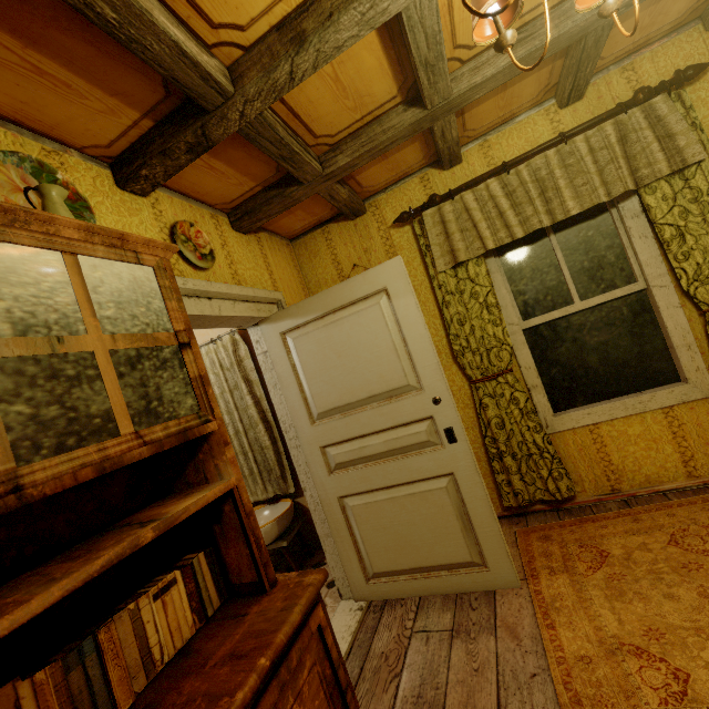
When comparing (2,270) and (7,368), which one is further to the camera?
(2,270)

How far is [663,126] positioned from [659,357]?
4.92 feet

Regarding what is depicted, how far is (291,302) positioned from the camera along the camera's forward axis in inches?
118

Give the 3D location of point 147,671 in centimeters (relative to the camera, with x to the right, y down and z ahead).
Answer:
(-56, 85, 95)

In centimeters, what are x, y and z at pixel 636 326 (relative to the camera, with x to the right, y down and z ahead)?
(204, -20, 256)

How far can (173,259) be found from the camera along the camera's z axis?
193cm

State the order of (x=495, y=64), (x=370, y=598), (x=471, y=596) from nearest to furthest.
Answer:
(x=495, y=64), (x=471, y=596), (x=370, y=598)

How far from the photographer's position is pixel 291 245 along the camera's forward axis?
3.37m

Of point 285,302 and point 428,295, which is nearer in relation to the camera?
point 285,302

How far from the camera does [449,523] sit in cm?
220

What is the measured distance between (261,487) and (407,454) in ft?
6.48

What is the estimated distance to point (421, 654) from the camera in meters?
1.91

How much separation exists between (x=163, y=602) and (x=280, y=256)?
2588mm

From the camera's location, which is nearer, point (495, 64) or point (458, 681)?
point (458, 681)

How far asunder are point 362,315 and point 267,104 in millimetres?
1192

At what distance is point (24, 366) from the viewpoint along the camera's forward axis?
79 cm

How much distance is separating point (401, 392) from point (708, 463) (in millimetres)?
2174

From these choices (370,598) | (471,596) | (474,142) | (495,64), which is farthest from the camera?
(474,142)

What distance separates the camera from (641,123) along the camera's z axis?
2.25 meters

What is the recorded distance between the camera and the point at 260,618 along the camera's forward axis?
1.05 meters

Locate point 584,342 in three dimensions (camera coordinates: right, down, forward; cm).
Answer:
(174, -9, 269)

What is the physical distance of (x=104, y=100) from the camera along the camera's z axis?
1.44m

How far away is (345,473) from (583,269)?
230 cm
